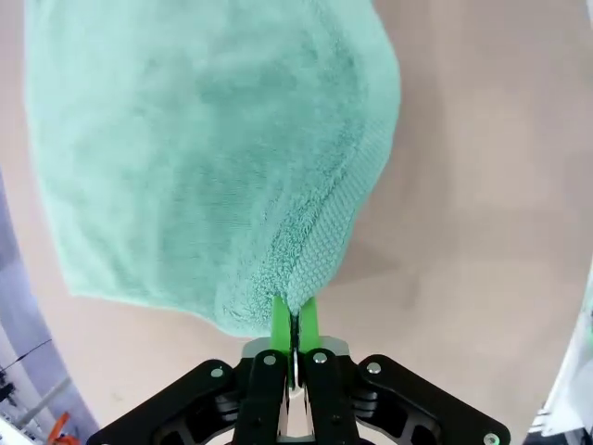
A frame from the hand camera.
Prompt: How far does the spot at <328, 114> sit from the spot at <403, 123>? Report lengths in cm. Digits only.
Response: 4.6

Prompt: From where this photo was taken, how far away is the spot at <124, 105>? Report lengths in cm. Digits only.
Response: 22.7

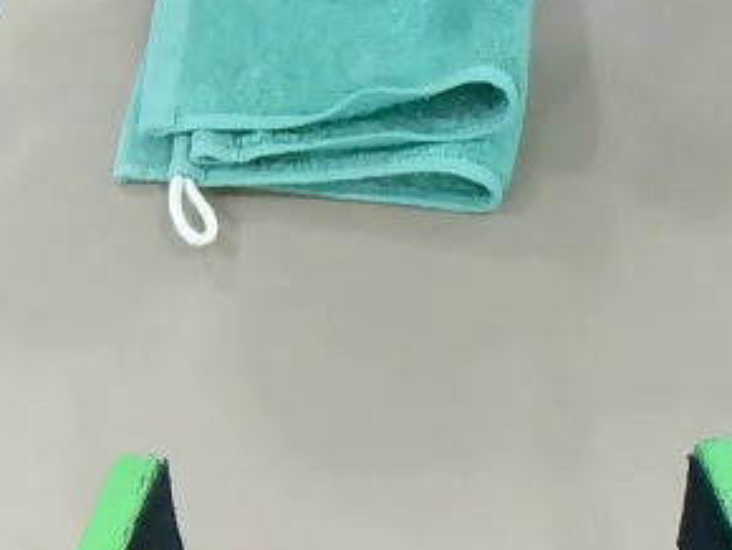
Prompt: How far does the spot at <362, 457> sit from the spot at <675, 372>? Report lengths in cm. Digits only.
Response: 12.8

Prompt: From where this photo was taken, how far away is the spot at <675, 372>? Report lengths in cm. Digits only.
Response: 35.0

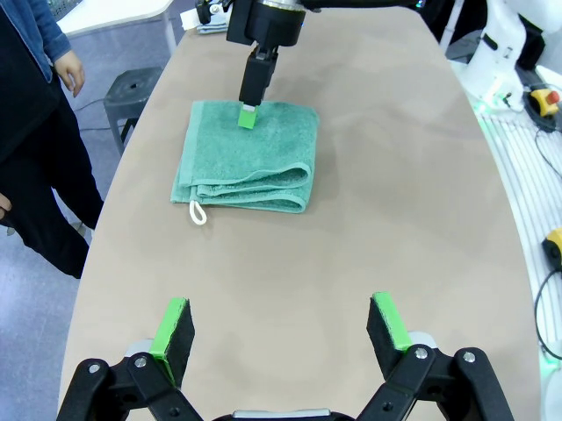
Prompt: How far does the spot at <176, 97> sit from the spot at <274, 17>? Report lengths in cm. Digits only.
Response: 25.4

Prompt: From where this photo was taken, how far away is the spot at <491, 393>? Report lengths in cm. Digits only.
Response: 6.7

